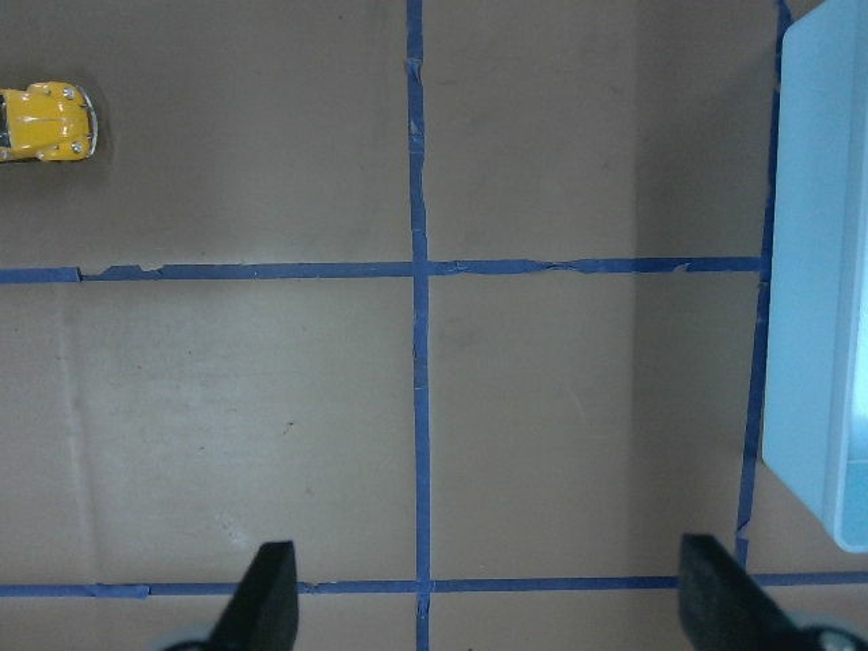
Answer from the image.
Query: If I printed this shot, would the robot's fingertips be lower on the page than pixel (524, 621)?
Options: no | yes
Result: no
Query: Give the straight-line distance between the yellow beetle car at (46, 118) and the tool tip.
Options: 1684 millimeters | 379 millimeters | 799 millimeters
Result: 379 millimeters
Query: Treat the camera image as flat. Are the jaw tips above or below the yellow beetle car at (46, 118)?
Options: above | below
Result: below
